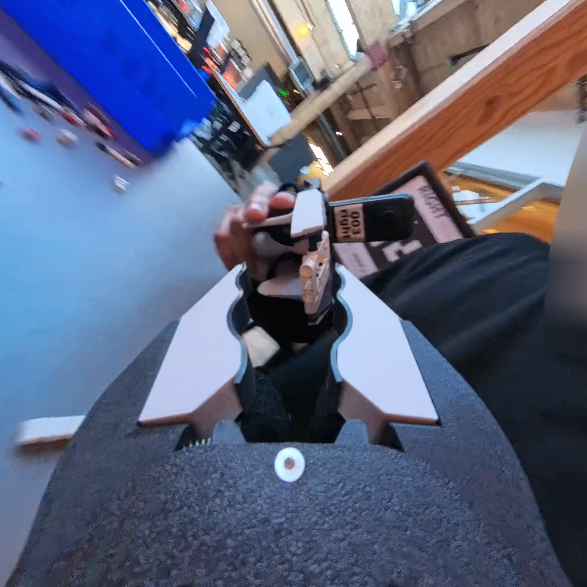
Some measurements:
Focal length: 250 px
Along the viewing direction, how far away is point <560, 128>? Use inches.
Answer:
Estimated at 86.9 in.
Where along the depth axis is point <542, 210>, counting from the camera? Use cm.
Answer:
291.7 cm.
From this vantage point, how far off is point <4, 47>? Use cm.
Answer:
Depth: 22.7 cm.
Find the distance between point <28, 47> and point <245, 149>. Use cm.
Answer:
Roughly 317.8 cm in a straight line.
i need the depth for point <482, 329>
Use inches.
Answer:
Somewhere near 9.8 in.
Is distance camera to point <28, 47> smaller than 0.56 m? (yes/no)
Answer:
Yes
